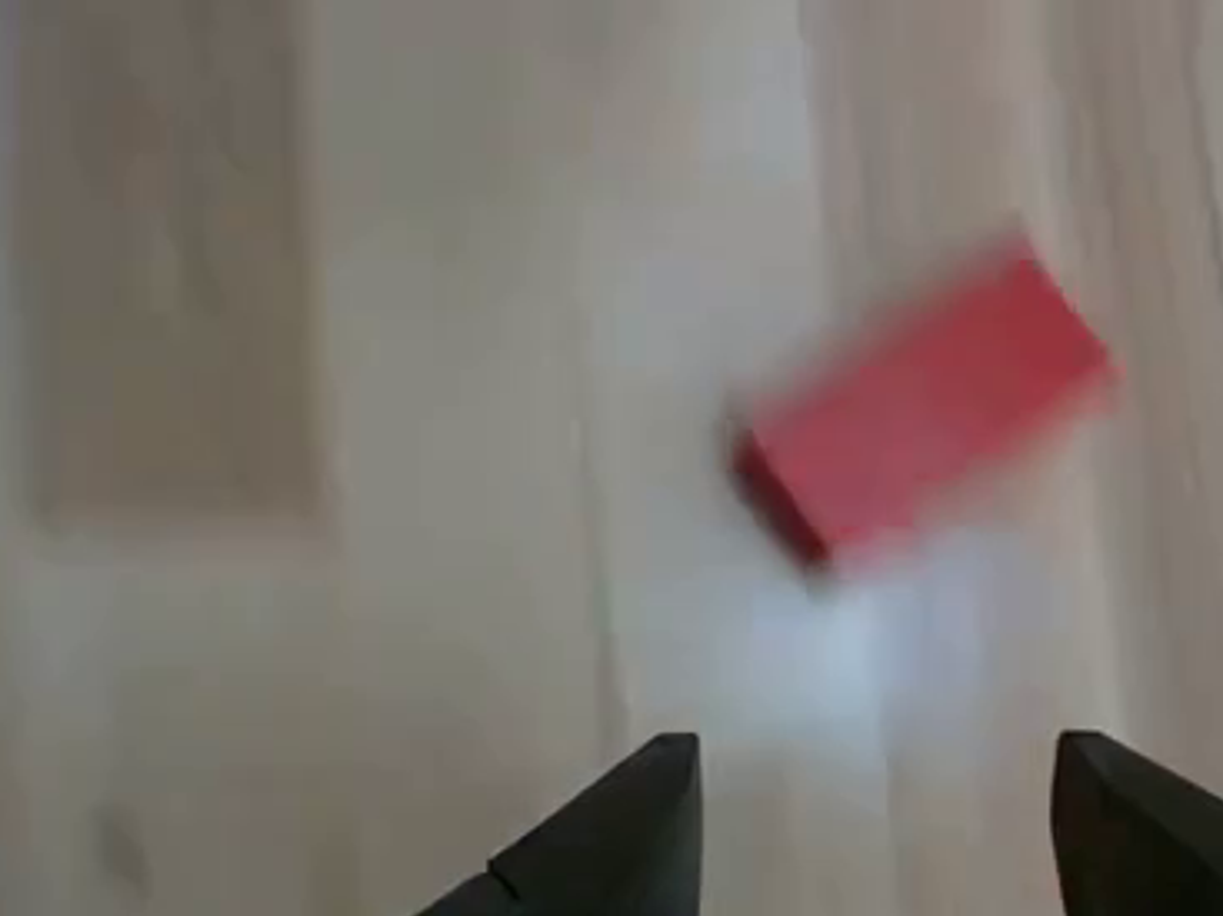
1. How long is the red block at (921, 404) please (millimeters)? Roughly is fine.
64 mm.
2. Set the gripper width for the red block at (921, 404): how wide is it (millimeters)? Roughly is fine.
30 mm.
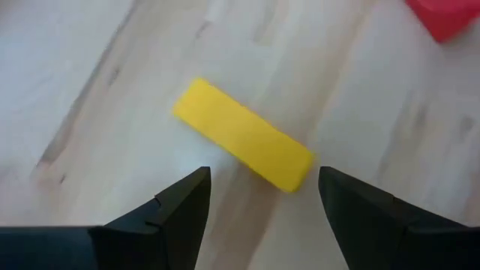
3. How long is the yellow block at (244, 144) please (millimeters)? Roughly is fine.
77 mm.
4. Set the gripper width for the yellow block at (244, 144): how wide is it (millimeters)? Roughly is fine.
24 mm.
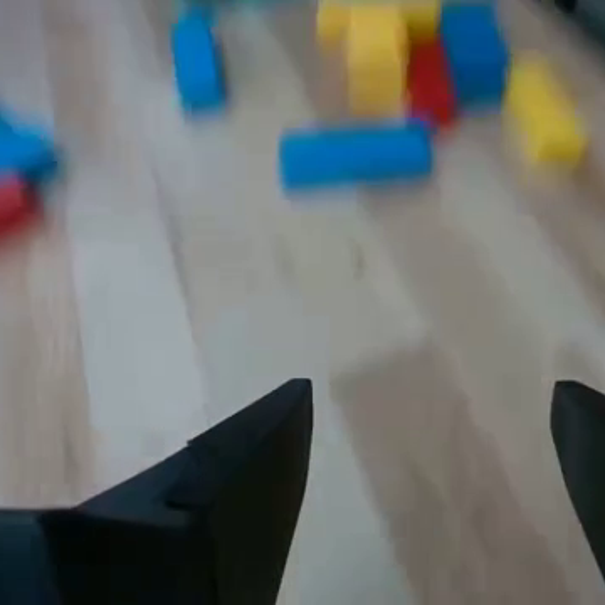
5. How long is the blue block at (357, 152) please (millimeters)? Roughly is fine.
75 mm.
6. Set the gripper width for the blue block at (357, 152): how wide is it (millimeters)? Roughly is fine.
28 mm.
